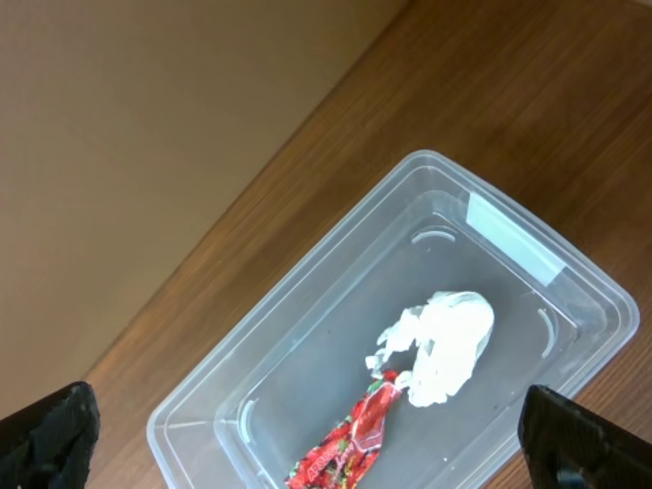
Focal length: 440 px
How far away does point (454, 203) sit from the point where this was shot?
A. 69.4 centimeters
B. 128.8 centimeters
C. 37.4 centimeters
C
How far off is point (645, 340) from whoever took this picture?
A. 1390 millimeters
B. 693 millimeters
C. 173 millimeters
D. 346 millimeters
D
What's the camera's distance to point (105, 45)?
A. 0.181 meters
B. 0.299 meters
B
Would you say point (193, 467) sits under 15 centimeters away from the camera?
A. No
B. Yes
A
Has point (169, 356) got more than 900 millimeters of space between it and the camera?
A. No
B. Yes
A
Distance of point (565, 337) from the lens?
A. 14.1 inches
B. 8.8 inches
A
